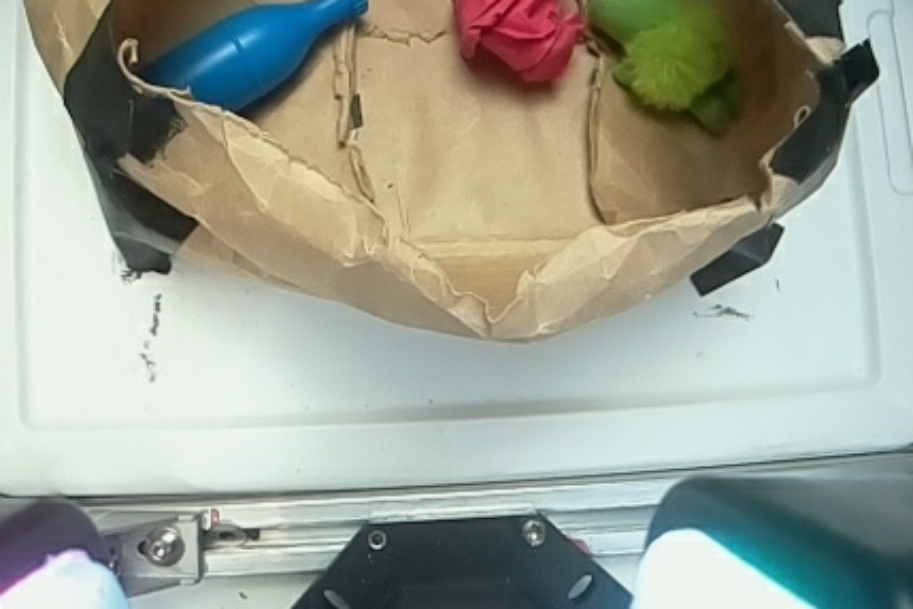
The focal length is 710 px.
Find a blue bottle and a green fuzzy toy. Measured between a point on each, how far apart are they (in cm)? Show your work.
Blue bottle: pixel (250, 52), depth ≈ 27.0 cm
Green fuzzy toy: pixel (675, 67), depth ≈ 26.5 cm
Difference in the image plane ≈ 16.4 cm
Depth difference = 27.0 − 26.5 = 0.5 cm
Straight-line distance = √(difference in the image plane² + depth difference²) = √(16.4² + 0.5²) = 16.4 cm
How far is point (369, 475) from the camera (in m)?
0.28
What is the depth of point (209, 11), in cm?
29.9
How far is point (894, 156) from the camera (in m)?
0.29
